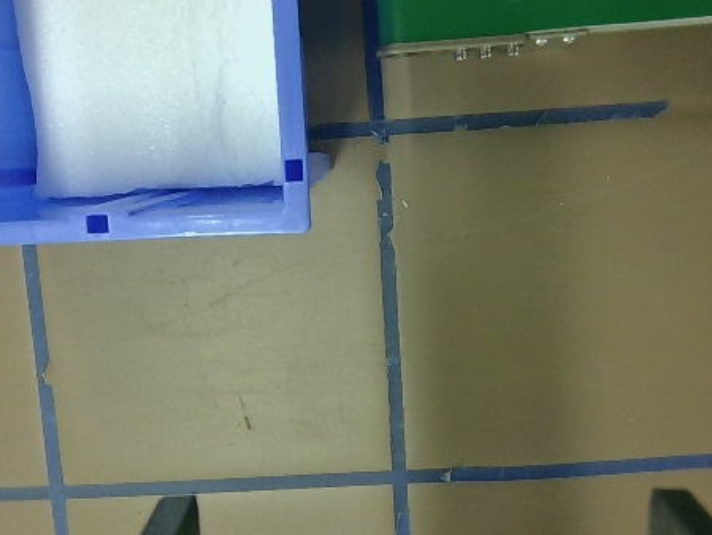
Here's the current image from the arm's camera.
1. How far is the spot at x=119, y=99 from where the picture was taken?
~44.6 centimetres
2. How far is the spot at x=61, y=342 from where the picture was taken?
~50.6 centimetres
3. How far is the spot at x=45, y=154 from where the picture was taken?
~45.2 centimetres
